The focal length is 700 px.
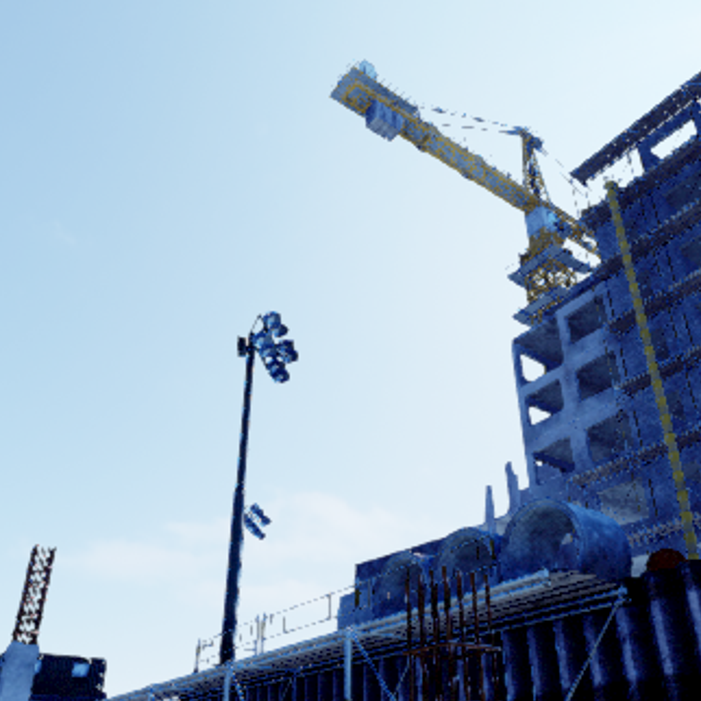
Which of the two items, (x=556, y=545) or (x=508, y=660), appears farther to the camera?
(x=556, y=545)

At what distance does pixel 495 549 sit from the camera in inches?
446

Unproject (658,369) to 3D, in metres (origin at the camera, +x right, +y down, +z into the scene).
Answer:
(15.83, 1.09, 35.06)

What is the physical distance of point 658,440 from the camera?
1322 inches

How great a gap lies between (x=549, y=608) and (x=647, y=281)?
37.0m

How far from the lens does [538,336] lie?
46948 mm

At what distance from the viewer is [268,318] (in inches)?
916

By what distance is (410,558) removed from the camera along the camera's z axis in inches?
515

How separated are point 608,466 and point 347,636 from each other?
96.2ft

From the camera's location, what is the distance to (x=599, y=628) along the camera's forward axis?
28.5ft

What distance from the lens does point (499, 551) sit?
1136 cm

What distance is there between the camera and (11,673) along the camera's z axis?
52.2ft

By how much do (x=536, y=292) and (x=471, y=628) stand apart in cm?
5536

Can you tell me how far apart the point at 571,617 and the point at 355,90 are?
55479 mm

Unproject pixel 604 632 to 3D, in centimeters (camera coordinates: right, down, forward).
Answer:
(325, 362, 849)

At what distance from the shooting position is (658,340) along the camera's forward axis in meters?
40.1

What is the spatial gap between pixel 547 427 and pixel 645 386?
711cm

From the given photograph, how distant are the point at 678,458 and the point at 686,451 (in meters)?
2.73

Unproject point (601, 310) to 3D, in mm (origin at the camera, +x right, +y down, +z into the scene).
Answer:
(16238, -2389, 44442)
